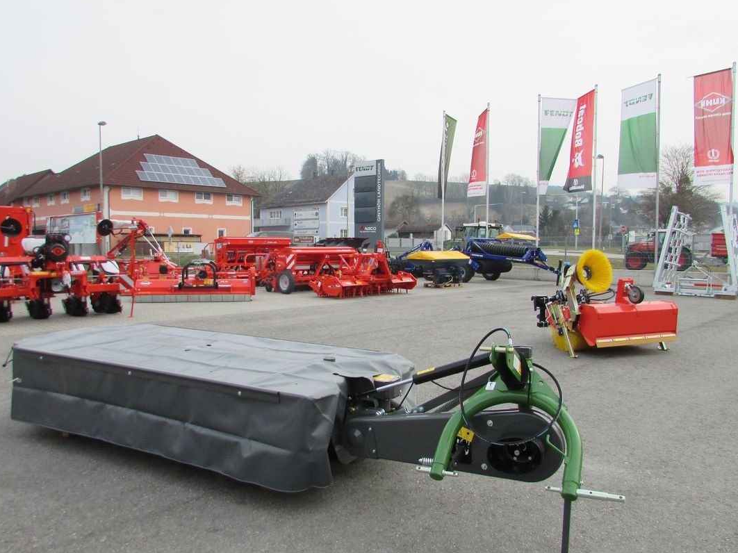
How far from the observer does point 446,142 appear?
2924cm

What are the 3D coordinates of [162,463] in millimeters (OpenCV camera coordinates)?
(-1484, 1341, 4303)

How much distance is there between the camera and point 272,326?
11.6 m

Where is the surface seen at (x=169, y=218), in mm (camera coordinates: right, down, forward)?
(-15566, -4531, 47063)

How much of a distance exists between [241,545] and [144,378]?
57.6 inches

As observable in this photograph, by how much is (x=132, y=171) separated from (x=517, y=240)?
106ft

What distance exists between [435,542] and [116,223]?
14.0 meters

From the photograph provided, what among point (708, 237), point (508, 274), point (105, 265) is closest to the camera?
point (105, 265)

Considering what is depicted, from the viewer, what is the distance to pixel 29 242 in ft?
51.8

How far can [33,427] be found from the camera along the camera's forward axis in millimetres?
5111

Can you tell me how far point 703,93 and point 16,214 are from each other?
19.9m

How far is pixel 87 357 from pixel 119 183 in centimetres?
4332

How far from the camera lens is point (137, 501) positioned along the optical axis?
369cm

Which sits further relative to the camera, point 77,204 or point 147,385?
point 77,204

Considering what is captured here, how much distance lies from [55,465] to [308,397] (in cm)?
217

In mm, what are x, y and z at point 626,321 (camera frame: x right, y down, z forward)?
(3714, 647, 8587)

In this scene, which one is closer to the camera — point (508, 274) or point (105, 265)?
point (105, 265)

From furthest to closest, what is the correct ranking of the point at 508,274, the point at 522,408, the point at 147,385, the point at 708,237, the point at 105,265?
the point at 708,237, the point at 508,274, the point at 105,265, the point at 147,385, the point at 522,408

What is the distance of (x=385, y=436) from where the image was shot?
139 inches

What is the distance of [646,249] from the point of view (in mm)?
29543

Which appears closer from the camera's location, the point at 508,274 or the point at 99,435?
the point at 99,435

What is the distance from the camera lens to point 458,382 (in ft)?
19.1

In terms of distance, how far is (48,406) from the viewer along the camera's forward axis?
4.63m
